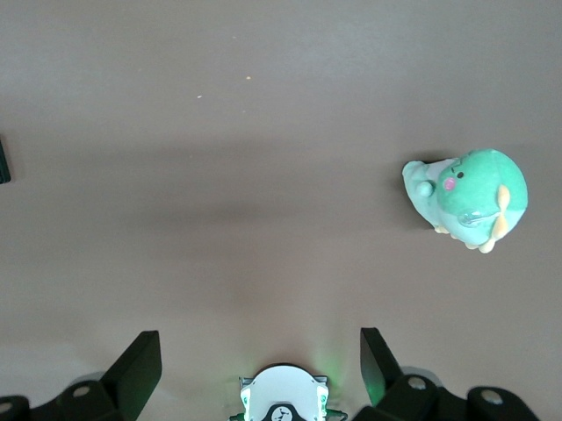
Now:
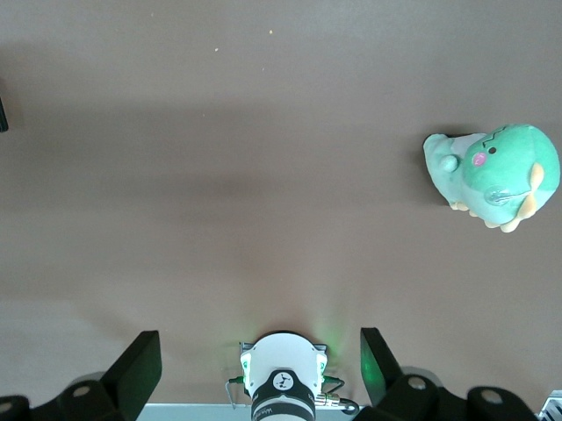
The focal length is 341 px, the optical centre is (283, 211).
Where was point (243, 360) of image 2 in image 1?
[243, 395]
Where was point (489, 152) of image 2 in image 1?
[457, 176]
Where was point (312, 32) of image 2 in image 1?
[286, 76]
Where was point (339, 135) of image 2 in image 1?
[320, 168]
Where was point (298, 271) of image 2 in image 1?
[291, 302]
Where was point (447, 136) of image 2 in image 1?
[423, 162]
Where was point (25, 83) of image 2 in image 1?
[26, 137]
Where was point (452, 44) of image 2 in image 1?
[418, 78]
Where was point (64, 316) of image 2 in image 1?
[64, 358]
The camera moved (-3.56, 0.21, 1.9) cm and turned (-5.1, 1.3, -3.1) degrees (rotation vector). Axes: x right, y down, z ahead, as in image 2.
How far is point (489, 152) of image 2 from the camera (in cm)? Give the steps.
In image 1: (457, 176)
Lens distortion: small
With the camera's turn undone = (457, 176) rotated by (5.1, -1.3, 3.1) degrees = (452, 155)
Shift in x = 452 - 489 = -37 px
Pixels from centre = 452 - 283 = 169 px
Depth = (focal length × move right - pixels from centre × move ahead) / shift = (341 × (-3.56) - 169 × 1.9) / (-37) = (-1213.96 - 321.1) / (-37) = -1535.06 / (-37) = 41.5 cm
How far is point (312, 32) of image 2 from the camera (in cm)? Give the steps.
In image 1: (286, 76)
Lens distortion: small
With the camera's turn undone = (286, 76) rotated by (5.1, -1.3, 3.1) degrees = (287, 40)
Shift in x = 287 - 312 = -25 px
Pixels from centre = 287 - 283 = 4 px
Depth = (focal length × move right - pixels from centre × move ahead) / shift = (341 × (-3.56) - 4 × 1.9) / (-25) = (-1213.96 - 7.6) / (-25) = -1221.56 / (-25) = 48.9 cm
